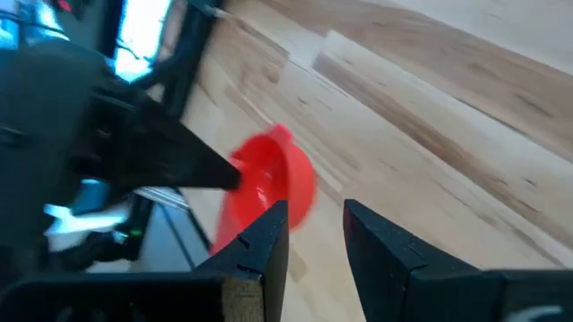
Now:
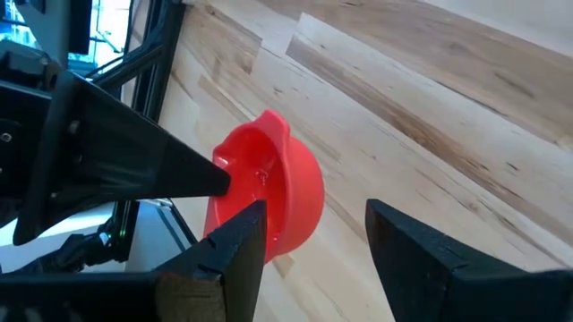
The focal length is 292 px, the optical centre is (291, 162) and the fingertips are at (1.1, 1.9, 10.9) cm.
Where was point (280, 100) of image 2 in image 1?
[303, 111]
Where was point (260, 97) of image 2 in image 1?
[283, 107]
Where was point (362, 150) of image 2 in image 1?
[381, 160]
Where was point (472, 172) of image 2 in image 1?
[489, 185]
